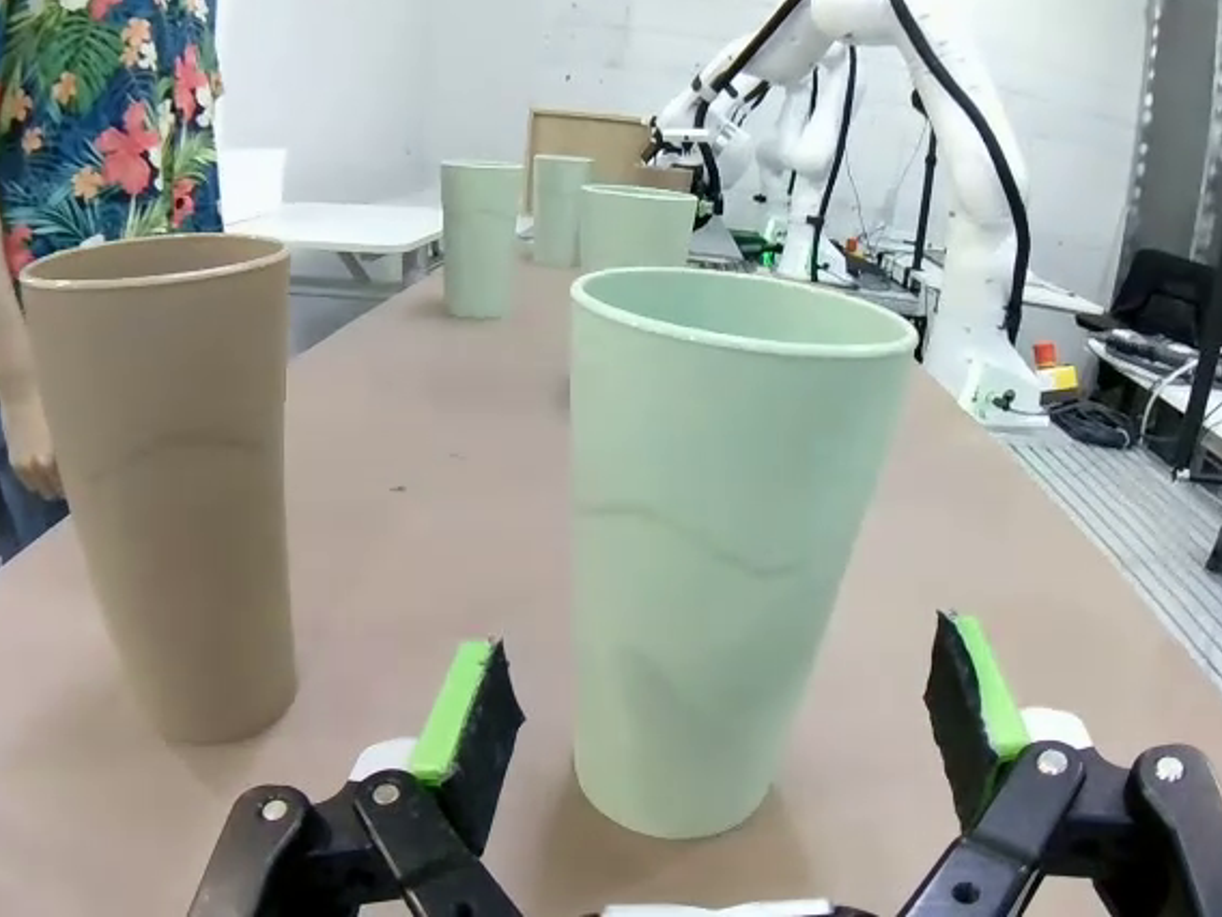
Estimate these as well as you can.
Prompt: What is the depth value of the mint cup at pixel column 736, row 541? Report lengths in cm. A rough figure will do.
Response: 18 centimeters

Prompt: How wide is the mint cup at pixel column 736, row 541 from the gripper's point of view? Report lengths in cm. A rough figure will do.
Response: 7 centimeters

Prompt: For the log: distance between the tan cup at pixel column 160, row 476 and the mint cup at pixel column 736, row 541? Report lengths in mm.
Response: 155 millimeters

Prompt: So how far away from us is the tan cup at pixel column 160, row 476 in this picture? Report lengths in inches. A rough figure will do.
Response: 7 inches

